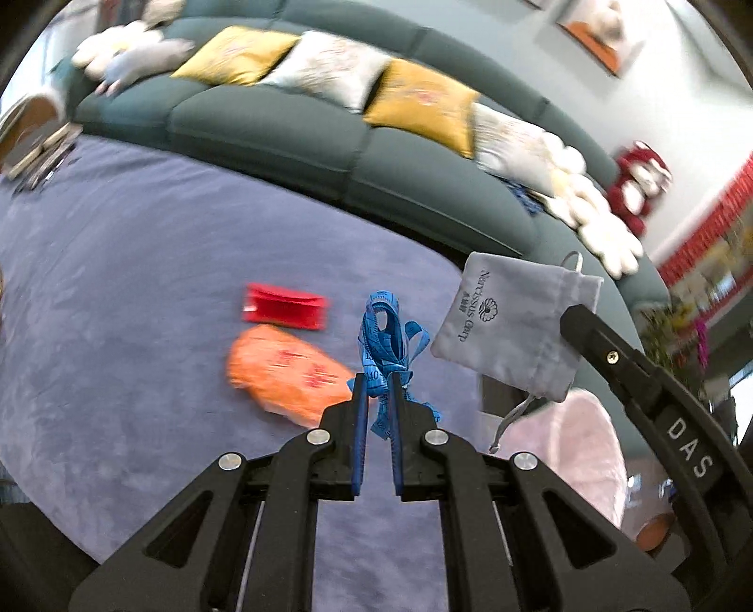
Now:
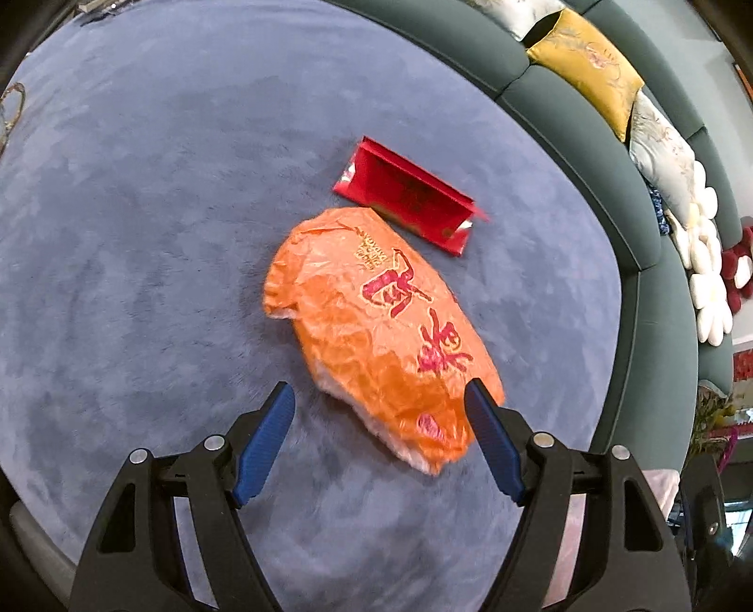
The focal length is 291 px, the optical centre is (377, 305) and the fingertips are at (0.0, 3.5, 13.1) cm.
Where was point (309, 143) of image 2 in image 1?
[224, 296]
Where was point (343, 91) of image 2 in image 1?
[231, 252]
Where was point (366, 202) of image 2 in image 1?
[262, 320]
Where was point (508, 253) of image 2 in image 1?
[354, 314]
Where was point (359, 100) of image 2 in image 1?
[242, 254]
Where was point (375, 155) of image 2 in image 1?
[260, 298]
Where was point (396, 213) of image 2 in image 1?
[279, 321]
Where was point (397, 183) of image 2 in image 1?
[276, 306]
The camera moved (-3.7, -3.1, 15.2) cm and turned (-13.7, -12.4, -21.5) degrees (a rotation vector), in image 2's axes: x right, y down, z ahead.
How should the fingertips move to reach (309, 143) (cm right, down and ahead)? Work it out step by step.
In image 1: (224, 296)
Lens distortion: too large to triangulate
Depth: about 16.3 cm
Right of the camera: about -4.4 cm
Down from the camera: about -10.4 cm
Offset = (right, down, depth) - fingertips = (-4.4, -10.4, 16.3) - (0.0, 3.5, 13.1) = (-4.4, -13.9, 3.2) cm
Between the fingers? no
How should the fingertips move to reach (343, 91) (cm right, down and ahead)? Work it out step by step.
In image 1: (231, 252)
Lens distortion: too large to triangulate
Depth: about 18.4 cm
Right of the camera: about -2.7 cm
Down from the camera: about -17.1 cm
Offset = (right, down, depth) - fingertips = (-2.7, -17.1, 18.4) - (0.0, 3.5, 13.1) = (-2.7, -20.6, 5.3) cm
Between the fingers? no
